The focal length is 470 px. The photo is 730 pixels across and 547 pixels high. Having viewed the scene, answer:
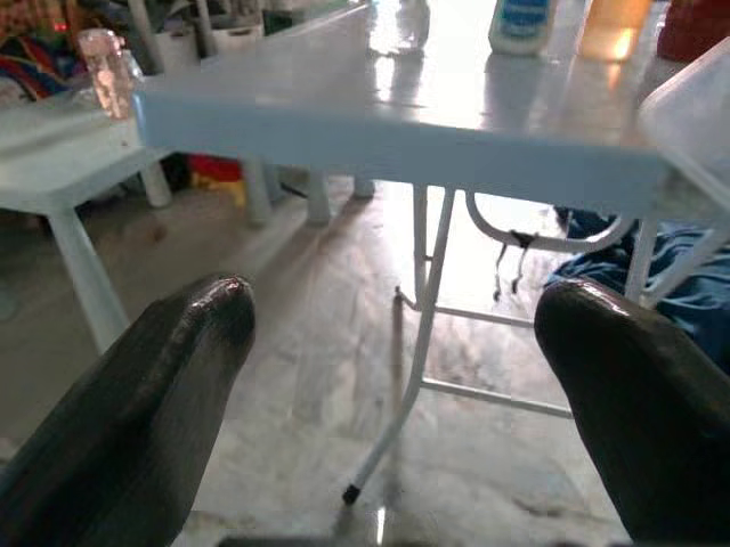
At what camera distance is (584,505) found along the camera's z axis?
0.836 meters

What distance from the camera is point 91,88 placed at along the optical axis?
1181 millimetres

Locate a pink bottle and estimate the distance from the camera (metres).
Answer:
(103,73), 1.063 metres

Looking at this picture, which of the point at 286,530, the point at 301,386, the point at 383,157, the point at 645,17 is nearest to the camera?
the point at 383,157

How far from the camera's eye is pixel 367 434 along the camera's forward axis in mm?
942

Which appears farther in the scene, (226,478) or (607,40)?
(226,478)

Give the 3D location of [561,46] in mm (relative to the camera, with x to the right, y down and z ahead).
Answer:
(197, -232, 471)

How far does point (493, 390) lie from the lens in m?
1.018

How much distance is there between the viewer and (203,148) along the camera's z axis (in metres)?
0.340

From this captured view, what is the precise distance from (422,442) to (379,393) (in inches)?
5.60

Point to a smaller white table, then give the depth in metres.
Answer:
[47, 182], 0.844 metres

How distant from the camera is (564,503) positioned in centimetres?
83.9

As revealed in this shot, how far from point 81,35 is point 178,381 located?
4.174ft

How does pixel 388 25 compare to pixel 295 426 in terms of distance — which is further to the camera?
pixel 295 426

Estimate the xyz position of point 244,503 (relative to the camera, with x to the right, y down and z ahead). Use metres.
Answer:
(-0.225, 0.416, 0.837)

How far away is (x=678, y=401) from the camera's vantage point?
0.217ft

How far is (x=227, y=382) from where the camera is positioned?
9.2cm

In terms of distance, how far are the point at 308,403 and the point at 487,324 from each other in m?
0.487

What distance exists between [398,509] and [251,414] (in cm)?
35.7
